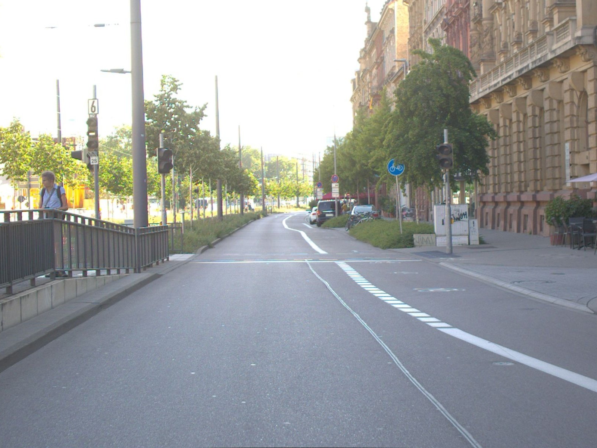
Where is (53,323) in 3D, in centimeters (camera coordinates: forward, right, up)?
(1451, -278, -112)

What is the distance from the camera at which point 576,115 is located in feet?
151

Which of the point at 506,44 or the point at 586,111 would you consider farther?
the point at 506,44

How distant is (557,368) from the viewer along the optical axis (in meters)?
11.8

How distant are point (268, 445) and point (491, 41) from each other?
57.7m

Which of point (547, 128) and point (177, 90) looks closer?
point (177, 90)

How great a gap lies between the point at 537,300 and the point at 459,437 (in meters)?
11.5

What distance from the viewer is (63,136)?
251ft

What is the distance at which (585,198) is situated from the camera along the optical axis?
43.3 m

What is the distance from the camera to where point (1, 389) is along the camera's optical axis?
10219 millimetres

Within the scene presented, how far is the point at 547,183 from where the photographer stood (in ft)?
164

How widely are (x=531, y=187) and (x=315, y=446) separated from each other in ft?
153

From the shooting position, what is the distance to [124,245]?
23.9m

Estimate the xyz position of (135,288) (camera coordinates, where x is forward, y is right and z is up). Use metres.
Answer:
(20.52, -2.62, -1.03)

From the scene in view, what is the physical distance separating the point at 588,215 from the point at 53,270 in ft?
83.2

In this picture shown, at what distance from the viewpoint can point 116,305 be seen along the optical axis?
59.0 ft

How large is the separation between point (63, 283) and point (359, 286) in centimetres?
720

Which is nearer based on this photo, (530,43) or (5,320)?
(5,320)

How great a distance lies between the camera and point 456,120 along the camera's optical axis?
149 ft

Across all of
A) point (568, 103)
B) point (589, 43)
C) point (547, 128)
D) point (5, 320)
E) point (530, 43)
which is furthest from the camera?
point (530, 43)

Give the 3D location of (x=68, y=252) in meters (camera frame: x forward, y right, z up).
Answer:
(17.98, -3.24, -0.40)

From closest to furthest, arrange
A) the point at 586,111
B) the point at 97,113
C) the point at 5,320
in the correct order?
the point at 5,320 < the point at 97,113 < the point at 586,111

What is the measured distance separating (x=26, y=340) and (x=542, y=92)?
38.2 m
